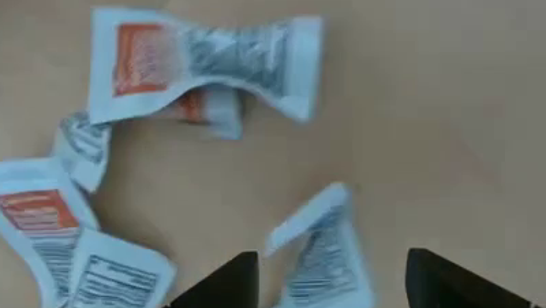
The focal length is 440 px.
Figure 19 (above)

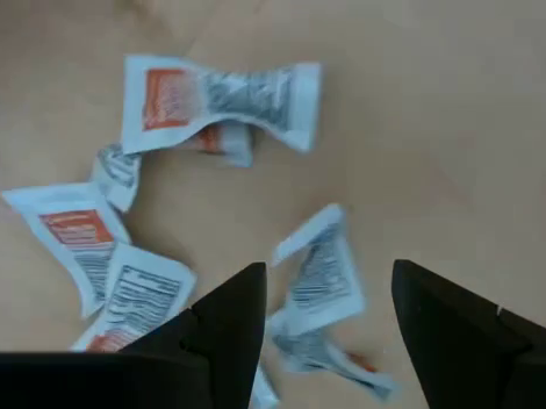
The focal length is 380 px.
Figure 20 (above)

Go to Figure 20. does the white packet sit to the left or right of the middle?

Left.

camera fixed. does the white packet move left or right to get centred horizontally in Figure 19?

Right.

